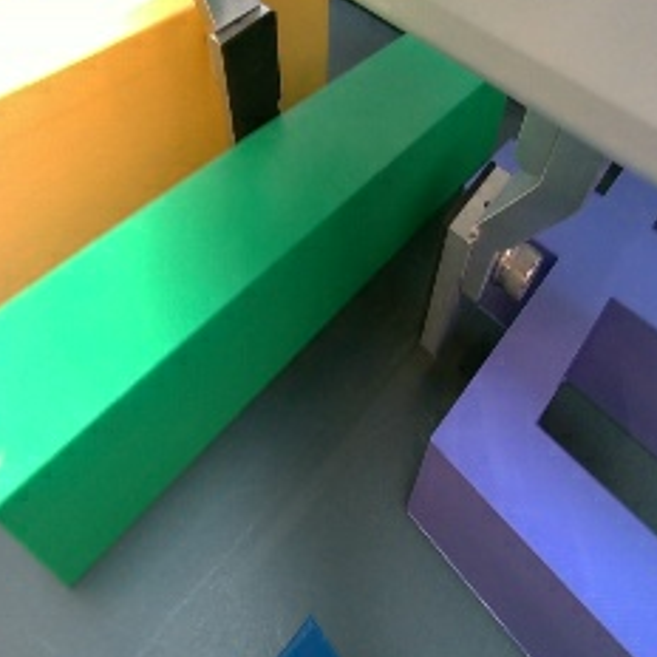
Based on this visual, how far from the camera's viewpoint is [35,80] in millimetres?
119

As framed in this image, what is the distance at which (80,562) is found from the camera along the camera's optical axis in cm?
10.6

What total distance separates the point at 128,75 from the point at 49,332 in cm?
7.3

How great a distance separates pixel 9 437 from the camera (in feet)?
0.28

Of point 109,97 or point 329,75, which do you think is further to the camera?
point 329,75

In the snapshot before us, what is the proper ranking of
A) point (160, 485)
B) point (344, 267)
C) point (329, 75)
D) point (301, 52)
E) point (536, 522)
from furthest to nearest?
point (329, 75)
point (301, 52)
point (344, 267)
point (160, 485)
point (536, 522)

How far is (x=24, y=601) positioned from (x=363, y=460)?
90mm

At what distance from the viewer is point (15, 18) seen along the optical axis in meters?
0.14

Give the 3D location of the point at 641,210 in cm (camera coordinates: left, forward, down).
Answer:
(-9.8, 13.9, -2.8)

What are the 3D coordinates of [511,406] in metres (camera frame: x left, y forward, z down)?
(-0.042, 0.103, 0.013)

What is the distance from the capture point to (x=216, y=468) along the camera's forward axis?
0.12 m

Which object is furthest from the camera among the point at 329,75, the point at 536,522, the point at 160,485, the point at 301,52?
the point at 329,75

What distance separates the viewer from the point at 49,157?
13.1 cm

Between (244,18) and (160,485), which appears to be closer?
(160,485)

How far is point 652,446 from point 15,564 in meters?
0.18

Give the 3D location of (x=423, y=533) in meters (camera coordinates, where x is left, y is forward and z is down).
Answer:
(-0.025, 0.119, 0.041)

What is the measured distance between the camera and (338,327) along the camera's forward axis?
151 millimetres

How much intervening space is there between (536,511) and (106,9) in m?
0.16

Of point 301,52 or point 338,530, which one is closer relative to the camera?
point 338,530

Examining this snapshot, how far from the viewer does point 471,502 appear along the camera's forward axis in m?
0.10

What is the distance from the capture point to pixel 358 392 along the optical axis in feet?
0.46

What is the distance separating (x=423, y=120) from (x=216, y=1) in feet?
0.25

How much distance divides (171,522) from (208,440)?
0.062 feet
